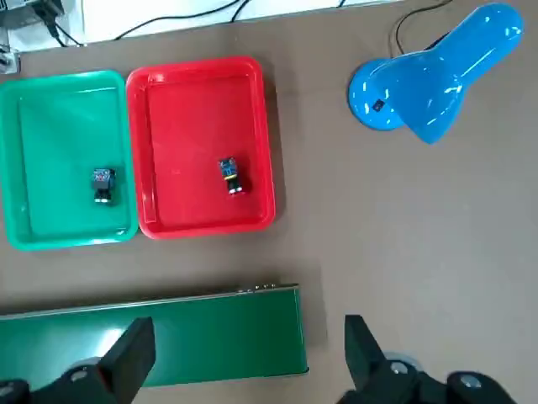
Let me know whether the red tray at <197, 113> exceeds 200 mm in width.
yes

